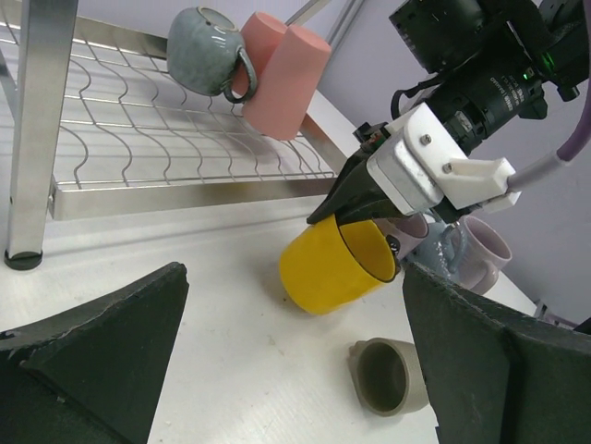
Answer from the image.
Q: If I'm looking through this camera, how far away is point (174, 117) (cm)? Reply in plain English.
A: The range from the camera to point (174, 117) is 50.5 cm.
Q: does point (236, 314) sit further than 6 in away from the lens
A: yep
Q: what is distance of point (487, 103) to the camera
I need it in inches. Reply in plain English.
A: Relative to the camera, point (487, 103) sits at a depth of 10.2 in.
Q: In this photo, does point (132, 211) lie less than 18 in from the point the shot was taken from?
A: yep
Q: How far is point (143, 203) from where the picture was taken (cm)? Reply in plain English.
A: The range from the camera to point (143, 203) is 29.3 cm.
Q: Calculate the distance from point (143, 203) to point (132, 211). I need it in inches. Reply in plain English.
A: The vector from point (143, 203) to point (132, 211) has a length of 0.4 in.
